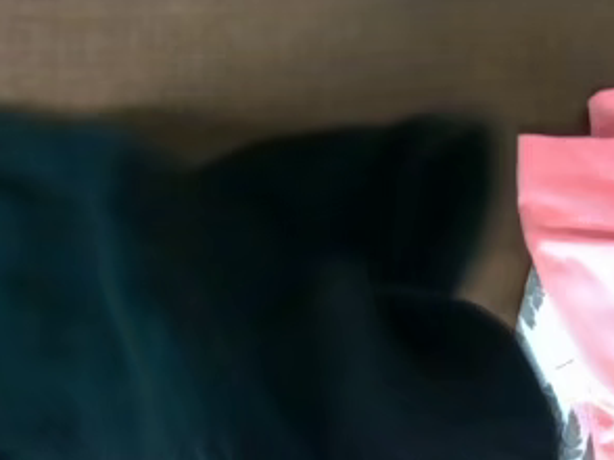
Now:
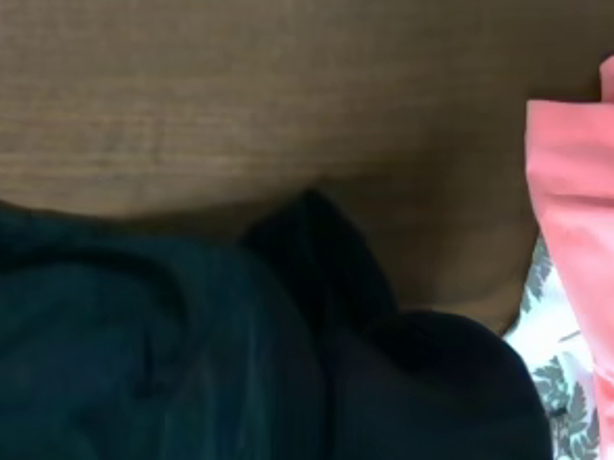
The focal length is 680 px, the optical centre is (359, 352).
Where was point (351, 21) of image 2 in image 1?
[346, 60]
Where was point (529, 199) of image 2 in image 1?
[521, 231]
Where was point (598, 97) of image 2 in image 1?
[587, 131]
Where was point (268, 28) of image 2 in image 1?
[264, 66]
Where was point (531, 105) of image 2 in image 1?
[522, 140]
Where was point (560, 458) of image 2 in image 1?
out of view
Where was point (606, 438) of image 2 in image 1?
out of view
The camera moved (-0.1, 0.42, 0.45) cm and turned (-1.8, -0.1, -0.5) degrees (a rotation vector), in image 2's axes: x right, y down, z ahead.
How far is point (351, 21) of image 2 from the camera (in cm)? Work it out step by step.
Match in image 1: (346, 60)
Lens distortion: small
Corrected for the turn = (346, 60) rotated by (1.8, 0.1, 0.5) degrees = (350, 34)
Shift in y = 34 - 21 = 13 px
Pixels from centre = 34 - 352 = -318 px
Depth = (focal length * move down - pixels from centre * move ahead) / shift = (680 * 0.42 - (-318) * 0.45) / 13 = (285.6 - (-143.1)) / 13 = 428.7 / 13 = 33.0 cm
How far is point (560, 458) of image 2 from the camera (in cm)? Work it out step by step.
Match in image 1: out of view, so can't triangulate
Depth by eye: about 32.8 cm
